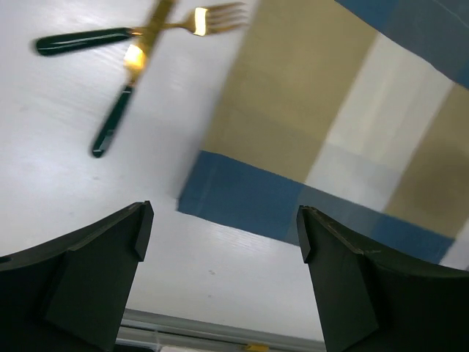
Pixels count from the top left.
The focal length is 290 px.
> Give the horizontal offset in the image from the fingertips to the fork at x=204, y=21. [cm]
2.5 left
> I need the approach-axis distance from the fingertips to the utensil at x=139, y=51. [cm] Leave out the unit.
18.4
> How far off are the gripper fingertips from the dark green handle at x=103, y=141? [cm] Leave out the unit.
20.0
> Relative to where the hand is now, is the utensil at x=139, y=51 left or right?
left
